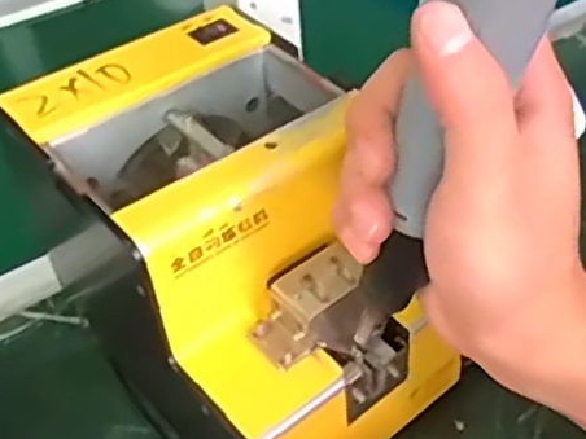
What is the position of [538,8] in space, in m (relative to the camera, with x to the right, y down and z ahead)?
(0.067, -0.058, 0.212)

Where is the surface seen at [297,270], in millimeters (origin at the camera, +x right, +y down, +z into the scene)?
(2, 21, 329)

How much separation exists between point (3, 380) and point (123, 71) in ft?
0.583

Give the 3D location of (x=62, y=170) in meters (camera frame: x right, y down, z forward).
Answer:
(-0.091, -0.019, 0.329)

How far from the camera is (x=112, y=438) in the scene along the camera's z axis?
40.1 centimetres

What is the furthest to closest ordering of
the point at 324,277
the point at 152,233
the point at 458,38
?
the point at 324,277, the point at 152,233, the point at 458,38

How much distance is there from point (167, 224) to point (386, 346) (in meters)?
0.109

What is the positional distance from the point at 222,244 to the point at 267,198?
25mm

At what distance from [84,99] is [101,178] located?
1.41 inches

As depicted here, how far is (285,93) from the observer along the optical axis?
392 mm

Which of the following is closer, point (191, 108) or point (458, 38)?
point (458, 38)

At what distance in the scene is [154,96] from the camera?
1.193 feet

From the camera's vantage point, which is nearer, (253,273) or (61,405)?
(253,273)

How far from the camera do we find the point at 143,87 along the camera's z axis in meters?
0.363

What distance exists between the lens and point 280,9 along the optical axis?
17.88 inches

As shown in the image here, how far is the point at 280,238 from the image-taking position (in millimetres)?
345

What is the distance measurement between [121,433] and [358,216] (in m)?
0.208

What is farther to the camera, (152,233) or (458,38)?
(152,233)

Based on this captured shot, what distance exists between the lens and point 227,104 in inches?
15.49

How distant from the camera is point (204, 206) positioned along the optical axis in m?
0.304

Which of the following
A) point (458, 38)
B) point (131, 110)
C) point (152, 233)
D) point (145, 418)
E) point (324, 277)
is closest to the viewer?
point (458, 38)

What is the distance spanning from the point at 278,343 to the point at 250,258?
3.9cm

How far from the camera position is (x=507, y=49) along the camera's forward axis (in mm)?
222
